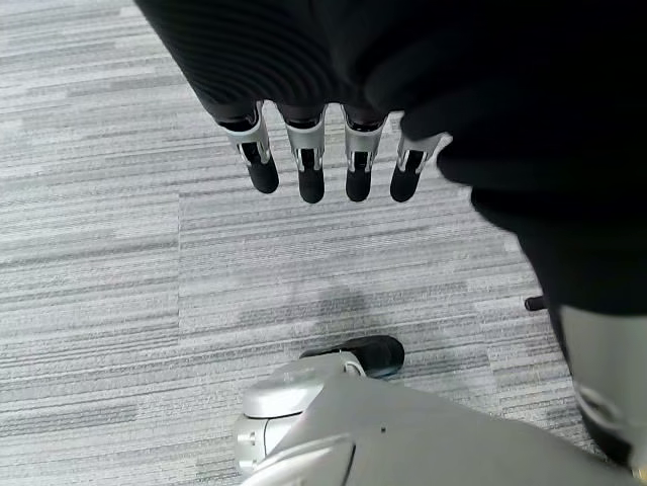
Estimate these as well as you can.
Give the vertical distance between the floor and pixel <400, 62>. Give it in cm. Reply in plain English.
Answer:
Its height is 56.3 cm.
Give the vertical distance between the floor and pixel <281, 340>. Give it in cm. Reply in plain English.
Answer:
It's 0.0 cm up.
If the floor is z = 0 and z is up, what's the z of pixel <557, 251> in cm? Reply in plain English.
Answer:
It's 53.5 cm up.
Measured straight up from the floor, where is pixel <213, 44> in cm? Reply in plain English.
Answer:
Its height is 55.5 cm.
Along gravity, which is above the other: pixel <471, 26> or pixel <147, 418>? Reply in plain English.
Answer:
It's pixel <471, 26>.
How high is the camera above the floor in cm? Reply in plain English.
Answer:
The camera is at 60.9 cm.
